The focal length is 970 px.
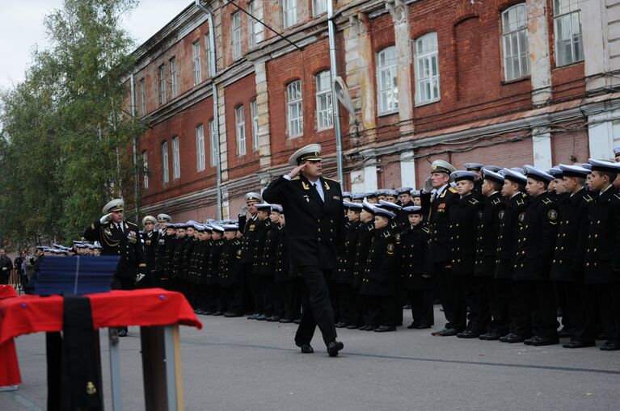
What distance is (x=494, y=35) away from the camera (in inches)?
877

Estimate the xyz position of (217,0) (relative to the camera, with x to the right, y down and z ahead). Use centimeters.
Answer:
(-351, -782, 3678)

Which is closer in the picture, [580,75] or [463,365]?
[463,365]

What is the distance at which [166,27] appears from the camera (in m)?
42.7

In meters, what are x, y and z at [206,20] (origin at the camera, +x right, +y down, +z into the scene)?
(-4.11, -7.35, 38.34)

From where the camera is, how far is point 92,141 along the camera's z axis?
1549 inches

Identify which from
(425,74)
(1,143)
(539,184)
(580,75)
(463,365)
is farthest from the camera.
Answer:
(1,143)

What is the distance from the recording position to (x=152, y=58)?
1786 inches

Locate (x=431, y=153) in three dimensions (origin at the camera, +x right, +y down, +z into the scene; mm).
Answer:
(3059, -1325, 24359)

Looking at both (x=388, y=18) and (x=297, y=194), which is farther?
(x=388, y=18)

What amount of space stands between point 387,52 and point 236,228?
8704mm

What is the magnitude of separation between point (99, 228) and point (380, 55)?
45.7ft

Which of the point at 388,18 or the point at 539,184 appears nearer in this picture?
the point at 539,184

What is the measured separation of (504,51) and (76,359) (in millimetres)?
17935

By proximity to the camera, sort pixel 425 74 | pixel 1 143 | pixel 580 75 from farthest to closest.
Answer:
pixel 1 143 > pixel 425 74 > pixel 580 75

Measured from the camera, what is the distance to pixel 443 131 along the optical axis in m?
23.9

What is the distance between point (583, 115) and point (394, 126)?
23.8 feet

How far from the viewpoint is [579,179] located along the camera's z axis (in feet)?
35.2

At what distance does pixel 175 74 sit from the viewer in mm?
42438

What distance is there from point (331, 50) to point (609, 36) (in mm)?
10211

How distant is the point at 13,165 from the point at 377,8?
28.3 meters

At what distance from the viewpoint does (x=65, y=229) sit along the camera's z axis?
130 ft

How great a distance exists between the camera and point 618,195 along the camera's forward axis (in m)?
10.0
